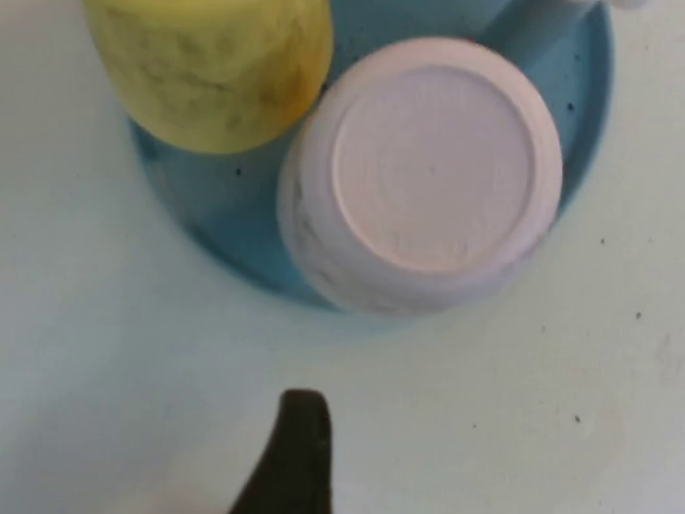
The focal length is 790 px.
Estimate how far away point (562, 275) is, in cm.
32.3
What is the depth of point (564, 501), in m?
0.322
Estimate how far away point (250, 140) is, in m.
0.252
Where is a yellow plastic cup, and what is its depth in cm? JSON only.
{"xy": [209, 22], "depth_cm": 18.9}
